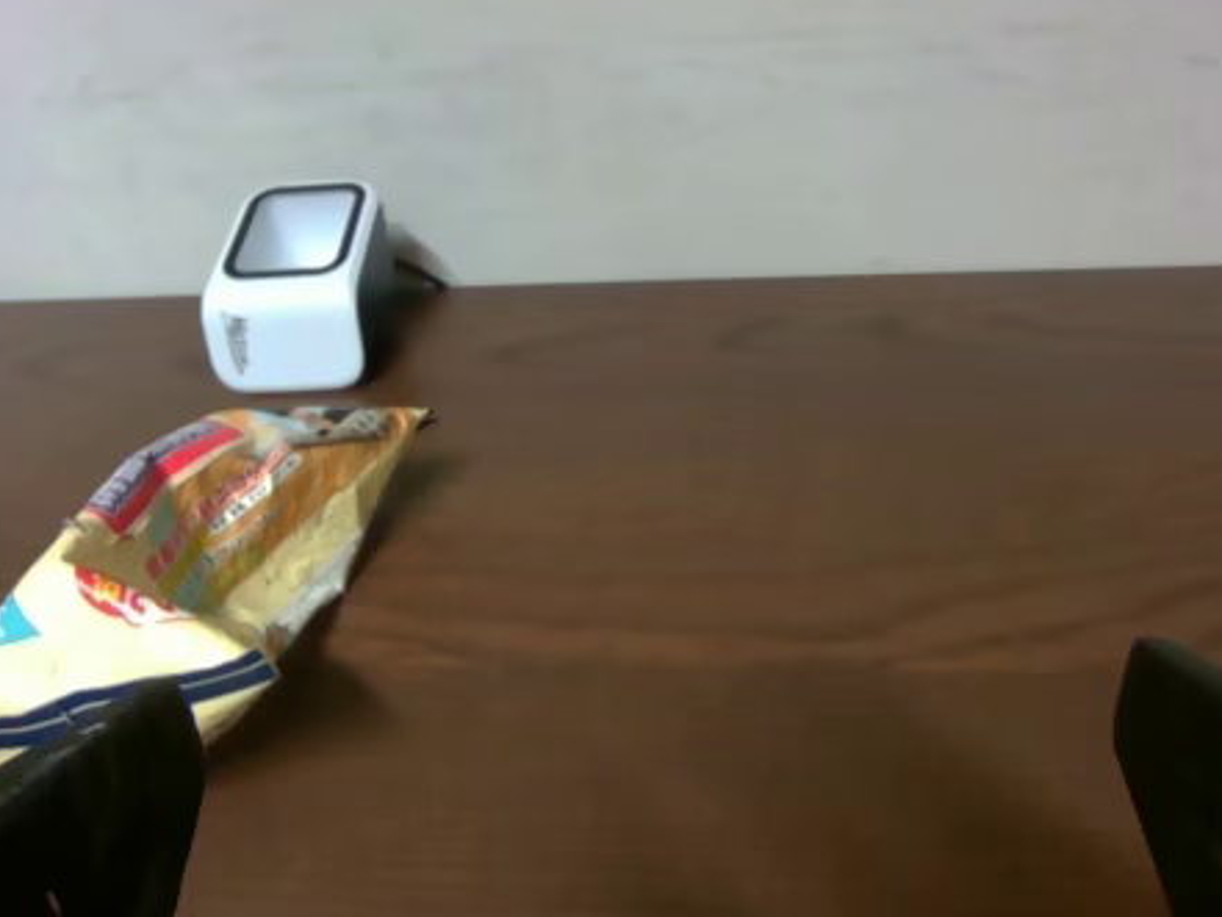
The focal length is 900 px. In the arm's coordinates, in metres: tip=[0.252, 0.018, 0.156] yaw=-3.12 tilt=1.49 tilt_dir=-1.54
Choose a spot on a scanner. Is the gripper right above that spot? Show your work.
Scanner: at (295, 289)
Going straight down, the gripper lands: below the image
Offset right in the image ≈ -0.194 m
Offset up in the image ≈ 0.392 m
Image right, in the arm's axes = (cos(yaw), sin(yaw)) = (cos(-3.12), sin(-3.12)) = (-1.000, -0.022)
Image up, in the arm's axes = (-sin(yaw), cos(yaw)) = (0.022, -1.000)
Move = offset right * image right + offset up * image up = -0.194 * (-1.000, -0.022) + 0.392 * (0.022, -1.000) = (0.203, -0.388) m
New position = tip + move = (0.252, 0.018) + (0.203, -0.388) = (0.455, -0.370) m
Distance to move = sqrt(0.203^2 + (-0.388)^2) = 0.438 m
Lined up (within 0.02 m)? 0.438 >= 0.02, so no
